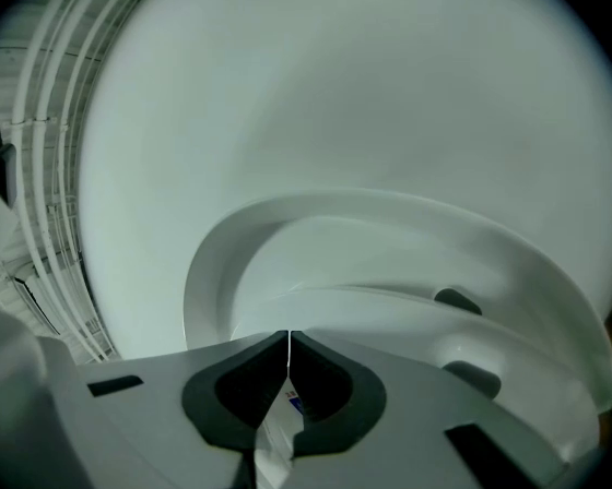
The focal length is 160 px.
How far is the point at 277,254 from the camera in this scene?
0.520ft

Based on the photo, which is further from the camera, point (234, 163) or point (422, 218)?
point (234, 163)

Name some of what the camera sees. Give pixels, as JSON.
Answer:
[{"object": "seat ring", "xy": [404, 225]}]

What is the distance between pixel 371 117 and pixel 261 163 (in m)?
0.113

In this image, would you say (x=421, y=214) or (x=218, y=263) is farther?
(x=218, y=263)

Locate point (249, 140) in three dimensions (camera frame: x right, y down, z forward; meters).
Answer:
(-0.061, -0.119, 0.164)

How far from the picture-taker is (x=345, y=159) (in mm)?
131

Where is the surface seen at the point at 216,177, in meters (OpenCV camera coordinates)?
(-0.109, -0.085, 0.182)

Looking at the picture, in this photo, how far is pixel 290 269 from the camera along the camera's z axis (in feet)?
0.506

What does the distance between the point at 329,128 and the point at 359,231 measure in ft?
0.320

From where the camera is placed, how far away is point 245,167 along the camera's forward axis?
168mm

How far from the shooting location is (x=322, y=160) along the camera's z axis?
0.452 feet

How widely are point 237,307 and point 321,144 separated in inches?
7.73

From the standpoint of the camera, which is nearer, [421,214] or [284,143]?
[421,214]

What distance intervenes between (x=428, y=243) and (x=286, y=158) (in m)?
0.141

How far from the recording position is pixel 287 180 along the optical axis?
0.147m

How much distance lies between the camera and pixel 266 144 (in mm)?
158

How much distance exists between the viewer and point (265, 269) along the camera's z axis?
0.164 m
